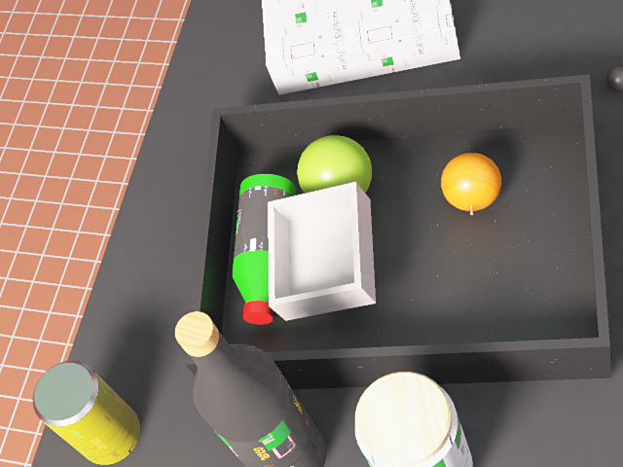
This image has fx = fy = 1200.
Checking the tray at x=320, y=252 against the jar at x=410, y=424, the one with less depth is the jar.
The surface at x=501, y=119 lies at roughly fifty inches from the camera.
The bottle at x=248, y=400 sits thirty-nine inches from the camera.
Of the two, the surface at x=416, y=449 and the surface at x=229, y=315, the farther is the surface at x=229, y=315.
